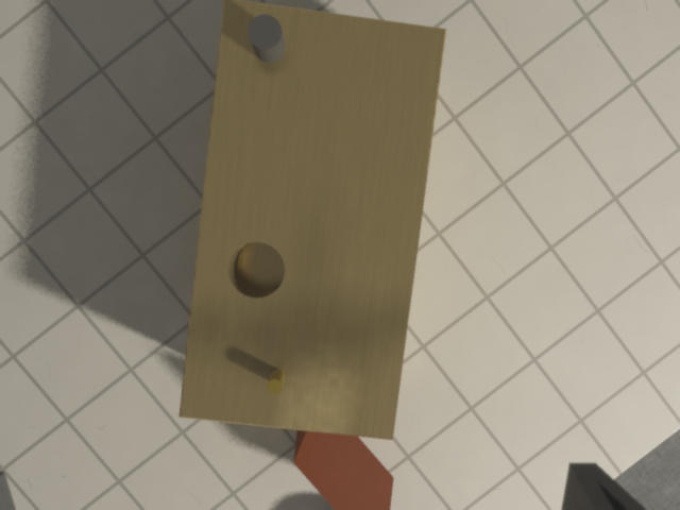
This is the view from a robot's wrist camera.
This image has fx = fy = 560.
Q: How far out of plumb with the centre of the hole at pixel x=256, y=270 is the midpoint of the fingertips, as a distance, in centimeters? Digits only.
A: 4
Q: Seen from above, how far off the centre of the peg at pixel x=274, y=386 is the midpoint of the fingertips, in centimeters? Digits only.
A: 1
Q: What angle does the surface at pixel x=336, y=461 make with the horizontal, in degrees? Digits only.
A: 75
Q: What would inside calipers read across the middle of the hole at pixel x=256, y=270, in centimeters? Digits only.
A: 2
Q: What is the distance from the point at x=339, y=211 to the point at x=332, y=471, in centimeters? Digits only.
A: 11
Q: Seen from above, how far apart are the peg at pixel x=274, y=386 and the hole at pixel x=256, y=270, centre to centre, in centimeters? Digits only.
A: 4
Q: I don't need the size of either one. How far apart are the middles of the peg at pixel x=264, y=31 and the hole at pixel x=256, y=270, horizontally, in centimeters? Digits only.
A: 8
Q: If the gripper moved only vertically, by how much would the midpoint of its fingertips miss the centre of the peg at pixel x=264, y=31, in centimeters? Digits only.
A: 11
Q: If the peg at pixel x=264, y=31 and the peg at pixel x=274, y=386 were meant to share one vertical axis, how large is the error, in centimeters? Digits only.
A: 11
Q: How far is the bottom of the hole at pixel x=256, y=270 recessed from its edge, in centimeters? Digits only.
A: 2
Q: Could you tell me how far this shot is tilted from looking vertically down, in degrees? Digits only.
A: 4
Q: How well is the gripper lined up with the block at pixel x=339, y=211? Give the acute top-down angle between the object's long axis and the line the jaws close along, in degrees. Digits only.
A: 82
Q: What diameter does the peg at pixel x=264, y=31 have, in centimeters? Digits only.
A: 1
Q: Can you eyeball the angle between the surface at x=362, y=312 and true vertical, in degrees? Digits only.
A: 90
